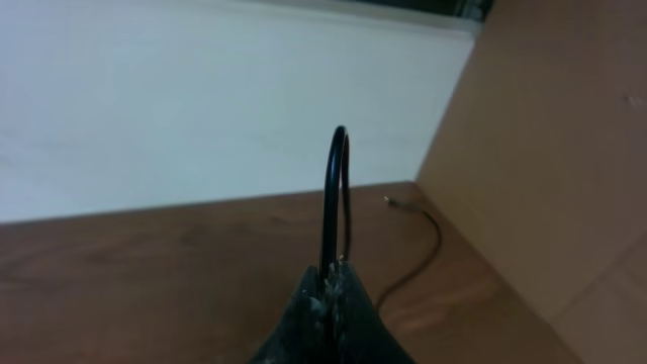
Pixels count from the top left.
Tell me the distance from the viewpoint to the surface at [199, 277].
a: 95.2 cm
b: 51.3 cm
b: 51.3 cm
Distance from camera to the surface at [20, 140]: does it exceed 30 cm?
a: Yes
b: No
a: Yes
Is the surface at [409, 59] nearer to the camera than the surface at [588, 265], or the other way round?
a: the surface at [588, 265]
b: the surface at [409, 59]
a: the surface at [588, 265]
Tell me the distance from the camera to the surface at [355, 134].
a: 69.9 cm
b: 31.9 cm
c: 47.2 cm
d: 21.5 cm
a: 69.9 cm
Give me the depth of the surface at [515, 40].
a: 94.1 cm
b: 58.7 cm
b: 58.7 cm
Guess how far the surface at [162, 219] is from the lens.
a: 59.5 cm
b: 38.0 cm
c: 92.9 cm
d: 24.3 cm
a: 59.5 cm
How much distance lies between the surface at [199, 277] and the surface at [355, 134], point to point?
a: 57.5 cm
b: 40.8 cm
b: 40.8 cm
